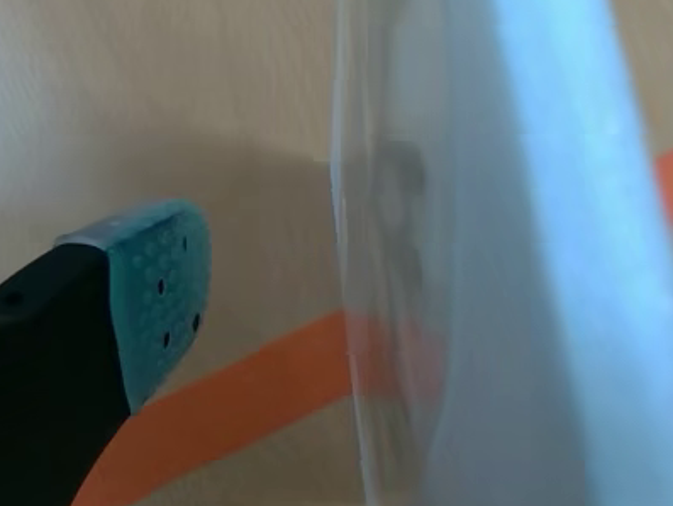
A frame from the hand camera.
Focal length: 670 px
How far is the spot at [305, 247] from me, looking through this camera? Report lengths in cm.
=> about 18.5 centimeters
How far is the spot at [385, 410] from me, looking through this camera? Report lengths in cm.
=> about 17.4 centimeters
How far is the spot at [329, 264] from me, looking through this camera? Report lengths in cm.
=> about 18.4 centimeters
